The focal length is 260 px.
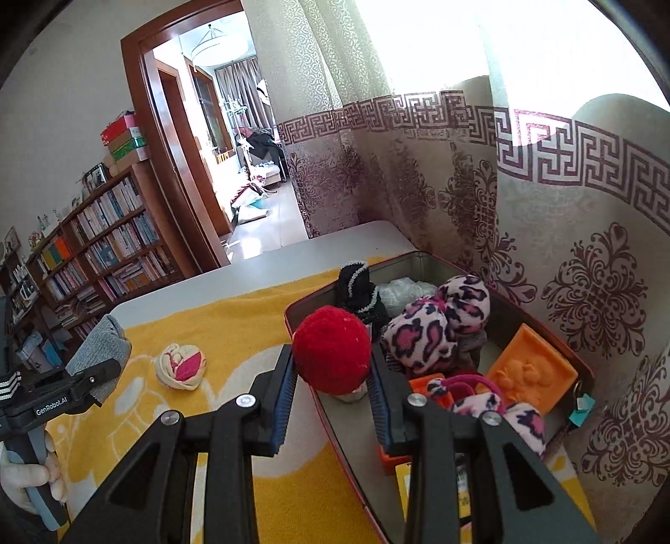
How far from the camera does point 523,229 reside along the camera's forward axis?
14.6cm

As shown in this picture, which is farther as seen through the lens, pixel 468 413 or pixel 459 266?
pixel 459 266

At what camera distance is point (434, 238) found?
1.198 ft

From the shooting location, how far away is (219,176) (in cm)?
273.6

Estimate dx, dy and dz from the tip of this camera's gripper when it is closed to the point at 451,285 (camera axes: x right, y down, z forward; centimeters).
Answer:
(8.7, -3.7, 4.2)

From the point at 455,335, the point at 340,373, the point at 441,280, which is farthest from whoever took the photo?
the point at 441,280

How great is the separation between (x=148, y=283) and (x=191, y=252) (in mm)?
394

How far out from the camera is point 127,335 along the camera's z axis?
40.0 centimetres

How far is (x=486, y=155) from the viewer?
233mm

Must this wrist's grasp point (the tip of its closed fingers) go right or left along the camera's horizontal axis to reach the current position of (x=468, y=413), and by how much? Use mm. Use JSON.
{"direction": "right", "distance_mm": 67}

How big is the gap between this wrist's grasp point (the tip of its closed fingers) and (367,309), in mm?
118

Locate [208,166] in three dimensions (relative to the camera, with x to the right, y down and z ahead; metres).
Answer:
(-1.311, -1.290, 2.345)

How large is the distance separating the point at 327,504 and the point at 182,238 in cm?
174.6

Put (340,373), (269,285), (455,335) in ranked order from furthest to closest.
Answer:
(269,285)
(455,335)
(340,373)

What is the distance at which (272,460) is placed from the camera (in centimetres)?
18.0

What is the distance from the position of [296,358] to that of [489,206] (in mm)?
304

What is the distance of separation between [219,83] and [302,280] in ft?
16.45

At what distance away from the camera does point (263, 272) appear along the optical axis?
0.47 meters

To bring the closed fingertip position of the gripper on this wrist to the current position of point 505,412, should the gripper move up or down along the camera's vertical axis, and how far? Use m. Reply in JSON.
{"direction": "down", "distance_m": 0.030}

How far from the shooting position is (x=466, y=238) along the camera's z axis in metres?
0.33

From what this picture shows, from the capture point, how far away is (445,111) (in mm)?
227

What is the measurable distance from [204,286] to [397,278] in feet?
1.28

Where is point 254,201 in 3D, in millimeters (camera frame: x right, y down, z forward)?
(-944, -1062, 3017)

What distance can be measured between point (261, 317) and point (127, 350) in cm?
19.2

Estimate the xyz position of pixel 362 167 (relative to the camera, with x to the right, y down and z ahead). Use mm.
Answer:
(65, -234, 467)

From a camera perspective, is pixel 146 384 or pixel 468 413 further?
pixel 146 384
